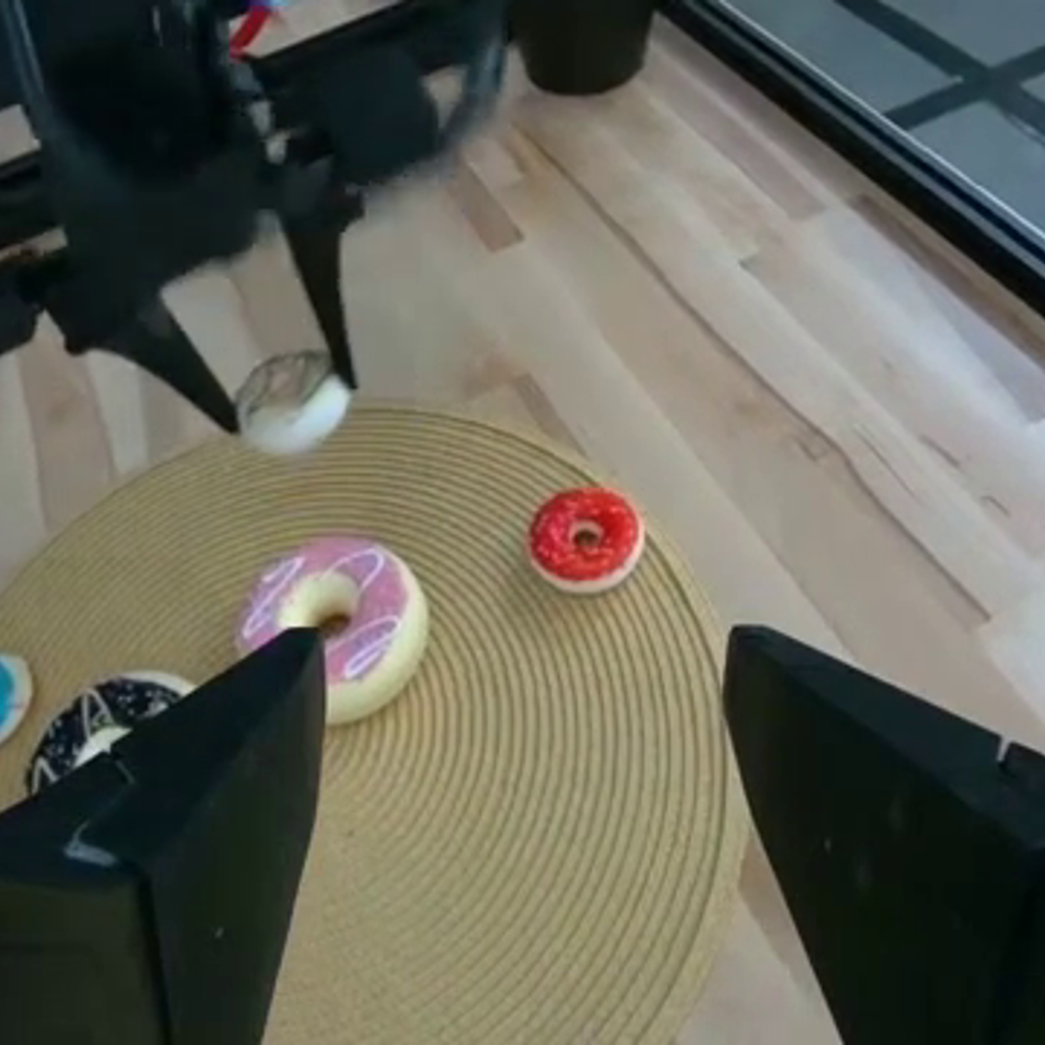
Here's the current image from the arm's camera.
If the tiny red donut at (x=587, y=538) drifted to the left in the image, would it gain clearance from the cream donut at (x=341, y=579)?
No.

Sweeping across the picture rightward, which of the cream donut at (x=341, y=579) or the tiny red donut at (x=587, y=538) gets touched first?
The cream donut.

